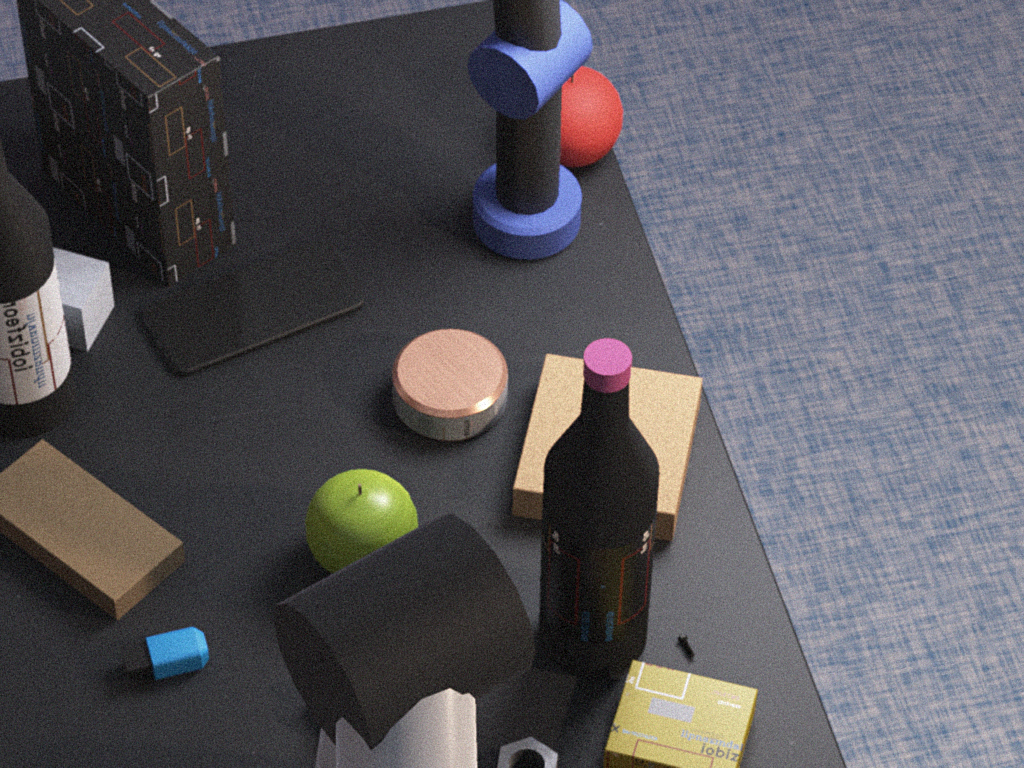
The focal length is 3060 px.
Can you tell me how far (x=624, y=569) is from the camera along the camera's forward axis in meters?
2.026

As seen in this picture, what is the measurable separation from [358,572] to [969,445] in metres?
1.804

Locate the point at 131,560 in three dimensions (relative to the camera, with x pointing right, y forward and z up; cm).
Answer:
(-26.7, 214.9, -12.4)

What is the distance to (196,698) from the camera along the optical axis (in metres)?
2.104

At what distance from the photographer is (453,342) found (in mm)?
2265

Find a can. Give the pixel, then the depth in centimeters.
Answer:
(450,384), 224.0 centimeters

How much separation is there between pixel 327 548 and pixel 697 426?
1.016 ft

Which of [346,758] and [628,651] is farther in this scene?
[628,651]

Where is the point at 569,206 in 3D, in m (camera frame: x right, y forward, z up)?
(0.044, 2.354, 0.137)

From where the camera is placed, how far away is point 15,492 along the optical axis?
2186mm

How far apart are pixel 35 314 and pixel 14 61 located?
1543 mm

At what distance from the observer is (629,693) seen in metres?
2.078

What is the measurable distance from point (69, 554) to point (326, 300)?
0.305 meters

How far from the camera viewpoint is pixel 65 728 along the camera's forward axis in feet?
6.850

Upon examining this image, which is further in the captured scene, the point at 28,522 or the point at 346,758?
the point at 28,522

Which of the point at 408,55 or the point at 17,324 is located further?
the point at 408,55

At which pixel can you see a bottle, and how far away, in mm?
(598, 527), 1984 mm

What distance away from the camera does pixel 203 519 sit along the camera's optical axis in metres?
2.202

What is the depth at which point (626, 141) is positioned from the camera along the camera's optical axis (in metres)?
3.566
